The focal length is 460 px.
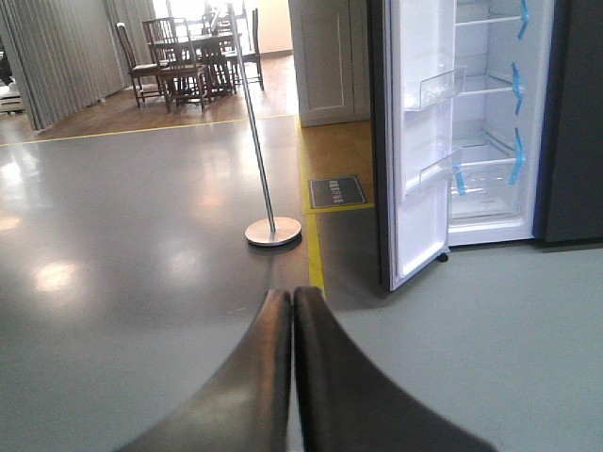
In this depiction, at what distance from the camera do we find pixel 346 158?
10.443 ft

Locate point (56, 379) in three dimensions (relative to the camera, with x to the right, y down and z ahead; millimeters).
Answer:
(-736, 547, 1472)

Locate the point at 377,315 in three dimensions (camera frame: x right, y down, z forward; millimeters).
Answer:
(290, 372, 1562)

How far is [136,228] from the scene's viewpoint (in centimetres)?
249.9

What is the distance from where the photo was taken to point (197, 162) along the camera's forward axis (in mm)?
3493

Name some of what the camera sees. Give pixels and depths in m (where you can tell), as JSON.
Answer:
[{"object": "table", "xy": [193, 41]}, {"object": "fridge", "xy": [490, 141], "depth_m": 2.056}]

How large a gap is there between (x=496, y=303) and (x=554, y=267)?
323mm

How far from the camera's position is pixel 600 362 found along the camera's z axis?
4.152ft

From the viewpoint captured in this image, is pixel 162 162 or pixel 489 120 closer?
pixel 489 120

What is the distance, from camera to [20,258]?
232.6 centimetres

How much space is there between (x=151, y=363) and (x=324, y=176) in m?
1.691

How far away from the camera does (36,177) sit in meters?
3.592

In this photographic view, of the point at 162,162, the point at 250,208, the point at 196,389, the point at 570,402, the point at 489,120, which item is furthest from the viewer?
the point at 162,162

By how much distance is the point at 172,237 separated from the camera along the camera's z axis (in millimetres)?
2330

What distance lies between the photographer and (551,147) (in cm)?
166.7

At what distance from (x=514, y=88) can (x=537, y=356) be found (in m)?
0.987

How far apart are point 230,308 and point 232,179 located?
146.1 cm

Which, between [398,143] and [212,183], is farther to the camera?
[212,183]
